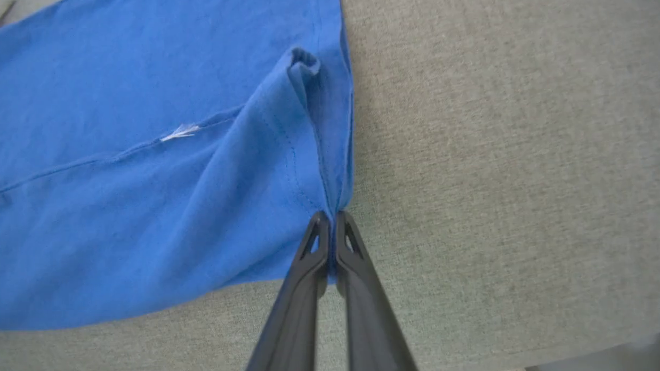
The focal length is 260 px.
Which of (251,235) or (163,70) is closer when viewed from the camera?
(251,235)

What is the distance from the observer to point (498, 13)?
0.15 m

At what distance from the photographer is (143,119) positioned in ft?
0.54

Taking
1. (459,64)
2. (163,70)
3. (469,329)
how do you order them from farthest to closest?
(163,70) → (459,64) → (469,329)

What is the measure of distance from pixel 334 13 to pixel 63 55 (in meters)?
0.19

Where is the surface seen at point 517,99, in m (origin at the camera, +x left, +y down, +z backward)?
(-0.100, -0.046, -0.141)

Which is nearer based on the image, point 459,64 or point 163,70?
point 459,64

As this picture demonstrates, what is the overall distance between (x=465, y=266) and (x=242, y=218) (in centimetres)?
12.0

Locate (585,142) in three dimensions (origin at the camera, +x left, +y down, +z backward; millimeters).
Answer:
(-134, -23, -133)

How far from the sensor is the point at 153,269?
5.61 inches

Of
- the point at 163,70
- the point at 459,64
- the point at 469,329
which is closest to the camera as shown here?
the point at 469,329

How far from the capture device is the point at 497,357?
122mm

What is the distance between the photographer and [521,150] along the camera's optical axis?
13.6 cm

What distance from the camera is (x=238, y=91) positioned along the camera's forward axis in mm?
159

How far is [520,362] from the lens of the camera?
12.0 cm

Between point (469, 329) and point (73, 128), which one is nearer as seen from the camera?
point (469, 329)

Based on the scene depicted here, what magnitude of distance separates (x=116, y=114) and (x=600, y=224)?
0.28 metres

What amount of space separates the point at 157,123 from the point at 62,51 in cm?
10.5

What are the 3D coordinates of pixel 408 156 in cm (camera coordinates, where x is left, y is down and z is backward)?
(-4.2, -1.5, -14.1)

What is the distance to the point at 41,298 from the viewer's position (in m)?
0.15

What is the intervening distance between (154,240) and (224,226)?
0.05m

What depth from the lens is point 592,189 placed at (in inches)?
5.07

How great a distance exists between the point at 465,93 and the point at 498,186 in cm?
5.3
